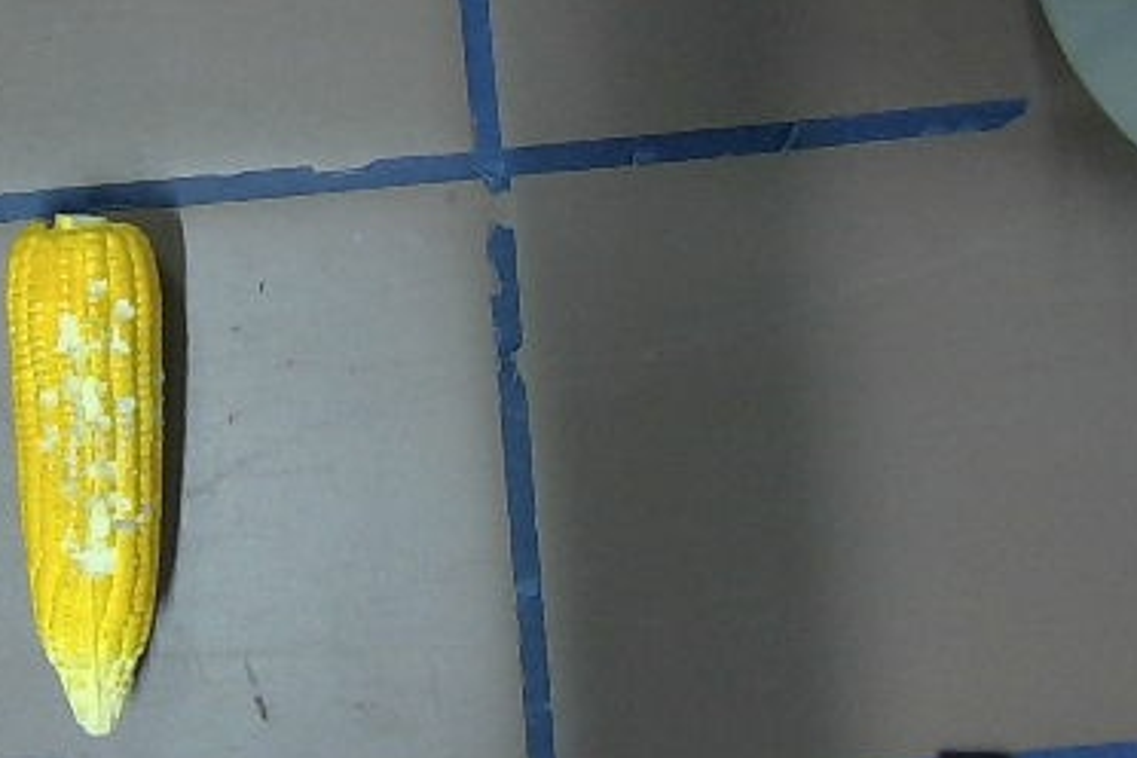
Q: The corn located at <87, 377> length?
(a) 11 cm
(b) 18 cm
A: b
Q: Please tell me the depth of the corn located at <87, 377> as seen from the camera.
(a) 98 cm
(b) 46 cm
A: b
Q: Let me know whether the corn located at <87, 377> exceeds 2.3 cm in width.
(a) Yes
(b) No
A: a
